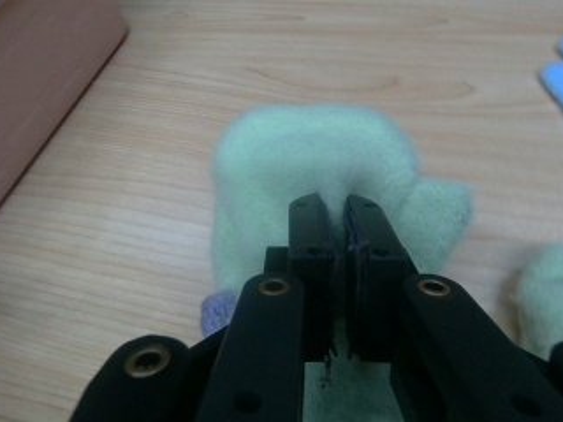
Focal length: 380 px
Tell me how far into the scene the green mitten seen at column 317, row 167 sits, measured from the camera.
A: 6.9 centimetres
B: 9.8 centimetres
Answer: B
How far is pixel column 403, row 371 from me, looking through this camera?
A: 7.0 centimetres
B: 4.0 centimetres
C: 12.3 centimetres
Answer: A
Please compute the straight-line distance between the green mitten seen at column 317, row 167 and pixel column 519, row 173.
A: 13.6 centimetres
B: 6.6 centimetres
C: 27.8 centimetres
Answer: A
